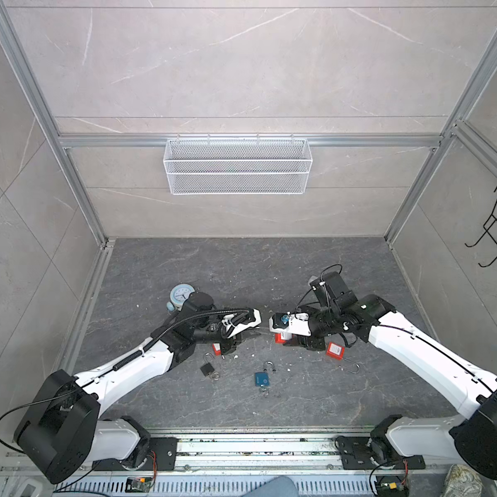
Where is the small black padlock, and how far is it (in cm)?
(207, 368), 89.3 cm
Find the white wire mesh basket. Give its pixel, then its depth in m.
(208, 165), 0.919 m
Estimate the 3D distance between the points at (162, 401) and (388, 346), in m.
0.608
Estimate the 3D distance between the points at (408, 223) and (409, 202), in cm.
10.7
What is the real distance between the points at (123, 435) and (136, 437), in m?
0.047
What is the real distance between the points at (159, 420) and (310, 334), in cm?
46.8
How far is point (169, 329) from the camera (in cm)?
64.4
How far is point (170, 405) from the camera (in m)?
0.830
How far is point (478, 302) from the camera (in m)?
0.845
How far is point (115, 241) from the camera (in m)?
1.239
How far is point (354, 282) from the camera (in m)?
1.104
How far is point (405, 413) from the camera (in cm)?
82.1
